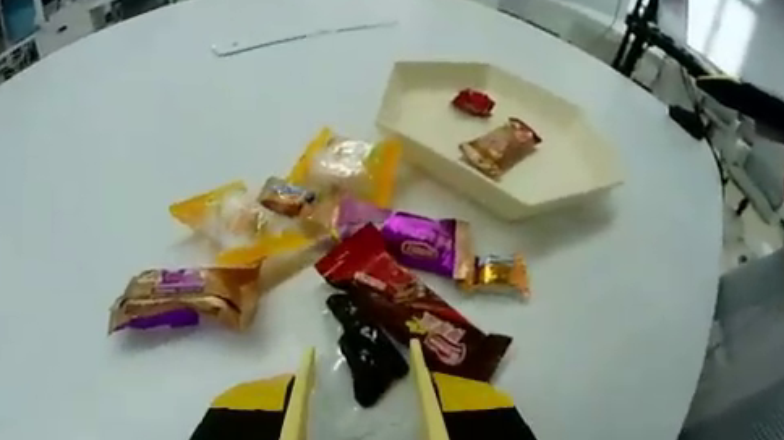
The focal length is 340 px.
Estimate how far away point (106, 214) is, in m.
0.196
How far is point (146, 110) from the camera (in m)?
0.288
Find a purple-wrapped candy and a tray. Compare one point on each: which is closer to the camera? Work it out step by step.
Purple-wrapped candy: at (426, 245), depth: about 17.4 cm
Tray: at (575, 164), depth: about 25.4 cm
Compare the depths: 17.4 < 25.4
Closer to the camera: purple-wrapped candy
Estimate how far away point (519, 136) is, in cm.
24.7
